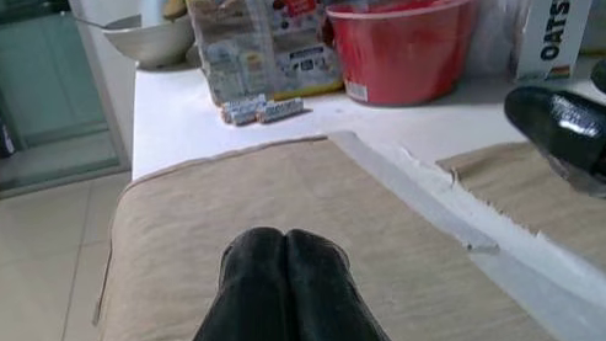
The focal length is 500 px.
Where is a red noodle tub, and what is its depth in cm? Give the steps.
Location: (402, 44)
Edges: (341, 61), (471, 33)
Span in the image = √((471 − 341)² + (61 − 33)²) = 133 px
Physical span ≈ 11.4 cm
Depth = focal length × physical span / span in the image = 500 × 11.4 / 133 = 42.9 cm
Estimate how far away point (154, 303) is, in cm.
25.7
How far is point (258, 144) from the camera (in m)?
0.428
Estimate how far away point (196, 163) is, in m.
0.406
